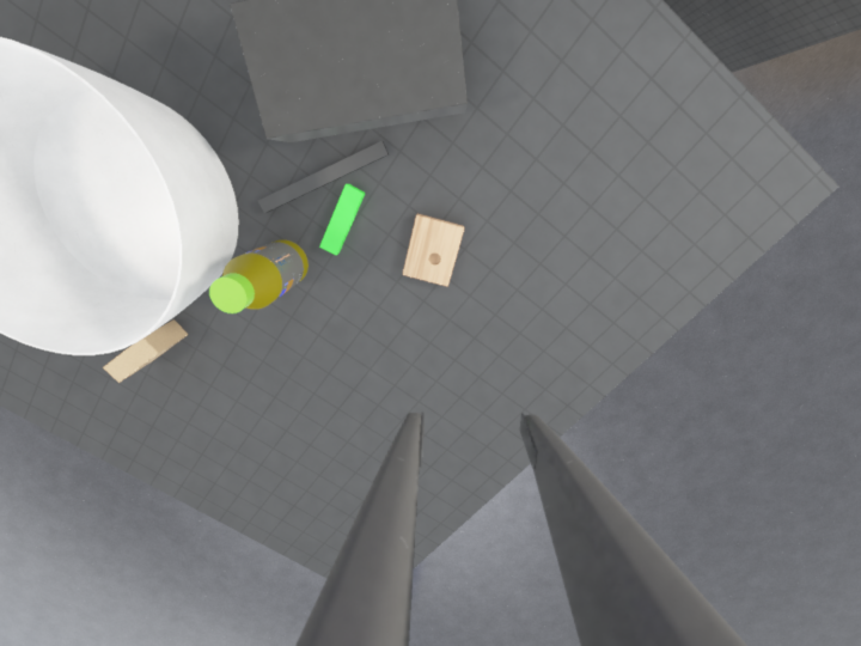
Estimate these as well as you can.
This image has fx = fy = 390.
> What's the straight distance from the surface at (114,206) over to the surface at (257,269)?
20.8 cm.
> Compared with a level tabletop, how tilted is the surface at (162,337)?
90°.
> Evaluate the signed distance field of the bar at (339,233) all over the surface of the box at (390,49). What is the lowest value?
4.5 cm.
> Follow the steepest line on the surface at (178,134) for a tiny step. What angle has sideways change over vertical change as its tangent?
8°.
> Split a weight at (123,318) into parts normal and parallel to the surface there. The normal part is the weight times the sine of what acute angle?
8°.
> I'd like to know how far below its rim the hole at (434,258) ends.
0.6 cm.
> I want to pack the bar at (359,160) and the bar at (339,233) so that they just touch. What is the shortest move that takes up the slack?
0.8 cm.
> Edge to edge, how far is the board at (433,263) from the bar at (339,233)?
5.6 cm.
